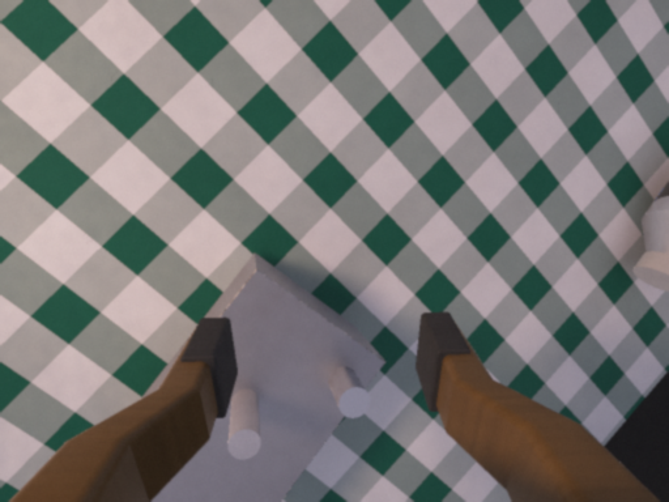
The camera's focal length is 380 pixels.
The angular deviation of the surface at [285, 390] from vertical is 90°.
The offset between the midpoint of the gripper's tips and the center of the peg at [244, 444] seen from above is 5.4 centimetres.
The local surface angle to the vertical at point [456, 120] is 90°.
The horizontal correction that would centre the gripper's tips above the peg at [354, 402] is 4.6 centimetres.
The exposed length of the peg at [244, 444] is 3.2 centimetres.
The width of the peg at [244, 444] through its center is 1.2 centimetres.
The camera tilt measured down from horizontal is 75°.
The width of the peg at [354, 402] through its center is 1.4 centimetres.
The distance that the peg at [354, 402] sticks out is 2.1 centimetres.
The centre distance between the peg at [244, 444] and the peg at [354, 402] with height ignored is 4.7 centimetres.
